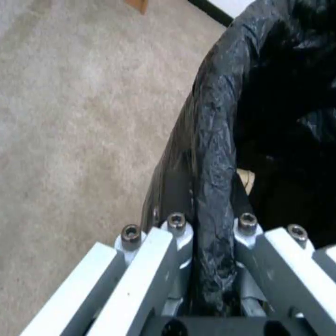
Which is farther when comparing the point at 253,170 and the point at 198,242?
the point at 253,170

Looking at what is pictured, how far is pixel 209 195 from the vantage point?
90mm

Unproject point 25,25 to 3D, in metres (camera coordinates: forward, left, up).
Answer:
(0.637, 0.389, 0.293)

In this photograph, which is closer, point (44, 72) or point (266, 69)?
point (266, 69)

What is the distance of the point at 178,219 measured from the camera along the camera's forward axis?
92 millimetres

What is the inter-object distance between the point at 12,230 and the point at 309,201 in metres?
0.46

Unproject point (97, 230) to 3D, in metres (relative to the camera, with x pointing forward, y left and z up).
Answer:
(0.463, 0.141, -0.094)

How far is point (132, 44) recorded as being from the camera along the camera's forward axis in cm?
80.7

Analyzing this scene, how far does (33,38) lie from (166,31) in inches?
19.91

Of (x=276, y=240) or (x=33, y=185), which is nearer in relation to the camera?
(x=276, y=240)

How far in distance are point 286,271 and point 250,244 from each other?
1.8 cm

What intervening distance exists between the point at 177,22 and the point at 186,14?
0.367 feet

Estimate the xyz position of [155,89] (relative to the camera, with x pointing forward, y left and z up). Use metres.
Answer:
(0.743, 0.039, 0.190)

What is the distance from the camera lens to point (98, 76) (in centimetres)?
66.4

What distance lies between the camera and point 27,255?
0.40 meters

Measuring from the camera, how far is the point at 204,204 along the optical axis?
0.09 metres

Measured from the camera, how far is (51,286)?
39.2 cm

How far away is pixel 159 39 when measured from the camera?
89.6 cm

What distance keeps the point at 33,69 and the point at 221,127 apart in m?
0.62

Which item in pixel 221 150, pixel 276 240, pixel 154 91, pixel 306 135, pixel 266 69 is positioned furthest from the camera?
pixel 154 91

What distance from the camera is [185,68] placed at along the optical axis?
88.2 centimetres

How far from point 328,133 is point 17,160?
51.5 cm

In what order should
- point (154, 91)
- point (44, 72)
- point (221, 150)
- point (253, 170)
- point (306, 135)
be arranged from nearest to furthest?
point (221, 150), point (306, 135), point (253, 170), point (44, 72), point (154, 91)
